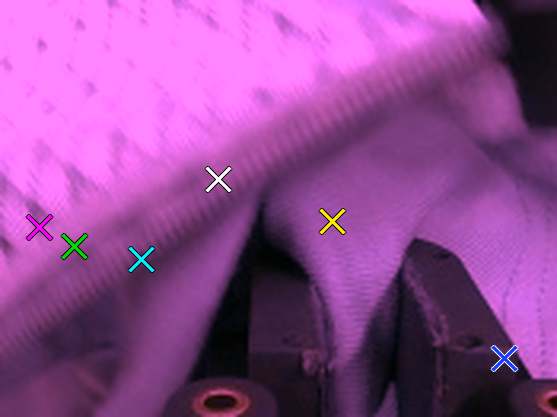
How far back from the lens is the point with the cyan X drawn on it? Roughly 9.2 centimeters
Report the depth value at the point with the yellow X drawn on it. Roughly 9.7 centimeters
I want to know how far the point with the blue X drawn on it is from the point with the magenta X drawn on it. Roughly 6.1 centimeters
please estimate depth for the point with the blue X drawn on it Roughly 7.6 centimeters
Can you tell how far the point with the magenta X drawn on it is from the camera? Roughly 9.2 centimeters
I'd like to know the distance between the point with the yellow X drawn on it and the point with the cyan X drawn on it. Roughly 2.7 centimeters
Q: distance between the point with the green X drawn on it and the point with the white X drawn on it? Roughly 2.1 centimeters
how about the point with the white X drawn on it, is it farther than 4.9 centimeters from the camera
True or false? True
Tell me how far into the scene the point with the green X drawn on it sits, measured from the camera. Roughly 9.1 centimeters
